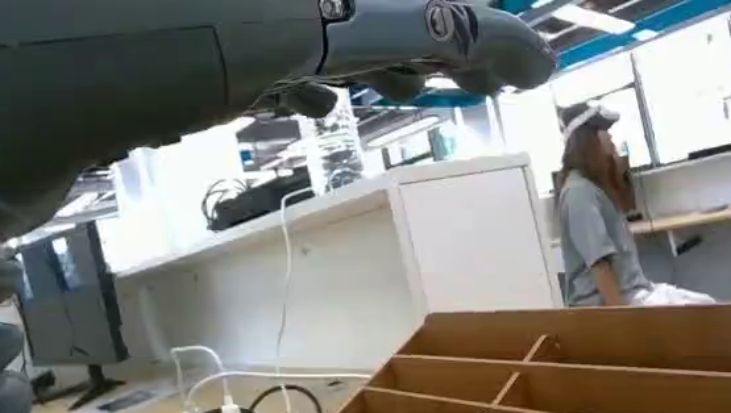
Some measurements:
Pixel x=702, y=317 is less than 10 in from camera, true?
Yes.
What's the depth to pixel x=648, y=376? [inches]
About 7.5 in.
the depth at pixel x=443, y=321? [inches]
About 12.4 in.
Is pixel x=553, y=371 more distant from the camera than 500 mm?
No.
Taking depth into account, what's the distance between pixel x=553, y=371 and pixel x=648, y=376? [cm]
About 4.1 cm.
